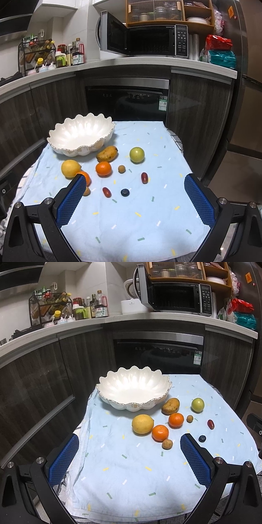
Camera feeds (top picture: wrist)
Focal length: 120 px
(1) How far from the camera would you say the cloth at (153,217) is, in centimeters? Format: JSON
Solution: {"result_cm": 22.0}
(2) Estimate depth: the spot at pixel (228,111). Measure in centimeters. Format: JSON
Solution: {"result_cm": 48.8}
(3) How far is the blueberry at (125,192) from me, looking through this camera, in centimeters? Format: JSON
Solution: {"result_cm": 27.7}
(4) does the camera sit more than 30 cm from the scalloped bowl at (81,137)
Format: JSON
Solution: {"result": true}
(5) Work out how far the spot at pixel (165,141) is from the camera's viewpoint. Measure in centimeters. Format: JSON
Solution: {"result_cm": 48.0}
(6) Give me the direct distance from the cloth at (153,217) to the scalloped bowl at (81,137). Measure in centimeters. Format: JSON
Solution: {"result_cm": 43.8}
